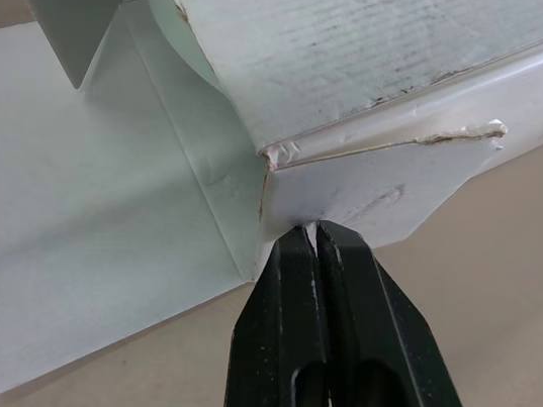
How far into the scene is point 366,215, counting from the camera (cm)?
That's 11.3cm.
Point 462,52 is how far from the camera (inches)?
Depth: 3.3in.
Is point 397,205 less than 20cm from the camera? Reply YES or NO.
YES.
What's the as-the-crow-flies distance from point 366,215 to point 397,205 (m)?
They're about 0.010m apart.
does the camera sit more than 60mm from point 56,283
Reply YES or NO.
YES.
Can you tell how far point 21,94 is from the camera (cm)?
16.2cm or so.
